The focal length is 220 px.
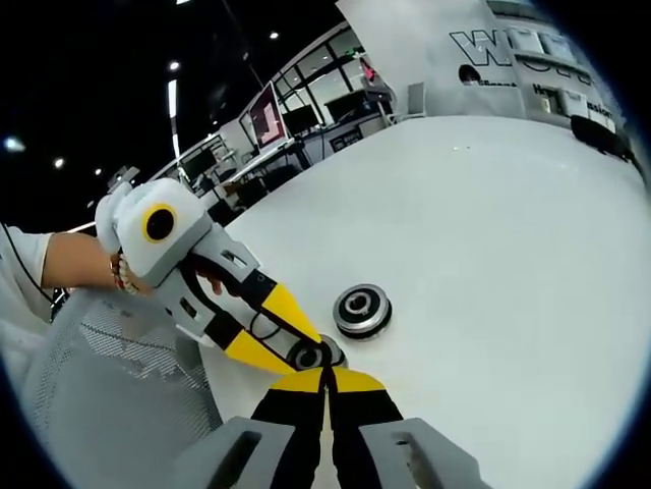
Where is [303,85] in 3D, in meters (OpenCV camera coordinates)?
(-0.421, -3.063, 2.860)

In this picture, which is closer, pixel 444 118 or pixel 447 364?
pixel 447 364

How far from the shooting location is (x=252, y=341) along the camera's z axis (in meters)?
0.124

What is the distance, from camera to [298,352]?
139 millimetres

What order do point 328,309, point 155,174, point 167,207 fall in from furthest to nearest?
point 155,174, point 328,309, point 167,207

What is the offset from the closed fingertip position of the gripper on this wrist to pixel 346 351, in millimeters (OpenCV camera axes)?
(10, 6, 22)

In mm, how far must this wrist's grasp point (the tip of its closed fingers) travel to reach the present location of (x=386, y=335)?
44

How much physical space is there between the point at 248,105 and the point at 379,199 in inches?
189.17

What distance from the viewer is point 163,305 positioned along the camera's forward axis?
4.90 inches

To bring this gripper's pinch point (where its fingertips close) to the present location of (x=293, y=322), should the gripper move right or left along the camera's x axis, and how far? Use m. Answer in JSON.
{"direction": "left", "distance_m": 0.027}

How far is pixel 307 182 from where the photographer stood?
51.8 cm

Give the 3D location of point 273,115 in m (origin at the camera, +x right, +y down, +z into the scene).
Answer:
(-0.189, -0.497, 0.609)

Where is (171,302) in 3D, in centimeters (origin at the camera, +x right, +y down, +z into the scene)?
(-11.5, 3.2, 12.6)

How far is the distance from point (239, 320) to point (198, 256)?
102 millimetres

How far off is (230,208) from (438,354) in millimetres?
3419

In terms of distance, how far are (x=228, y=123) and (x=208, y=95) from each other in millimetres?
1294

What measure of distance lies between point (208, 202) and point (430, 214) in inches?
136.01

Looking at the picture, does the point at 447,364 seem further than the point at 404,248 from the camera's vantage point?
No

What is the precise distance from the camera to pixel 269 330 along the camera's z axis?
193mm

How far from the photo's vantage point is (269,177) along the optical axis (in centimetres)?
234.2

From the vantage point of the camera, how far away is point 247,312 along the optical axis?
0.225 meters

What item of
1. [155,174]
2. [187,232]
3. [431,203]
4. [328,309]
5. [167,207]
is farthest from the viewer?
[155,174]

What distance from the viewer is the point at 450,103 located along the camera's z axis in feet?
3.986

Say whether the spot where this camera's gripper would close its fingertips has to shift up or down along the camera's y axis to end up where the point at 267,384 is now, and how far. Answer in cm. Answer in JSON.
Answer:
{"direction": "down", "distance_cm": 3.9}

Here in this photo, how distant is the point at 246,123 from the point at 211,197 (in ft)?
7.333

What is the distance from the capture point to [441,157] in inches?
13.68

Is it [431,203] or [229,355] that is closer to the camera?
[229,355]
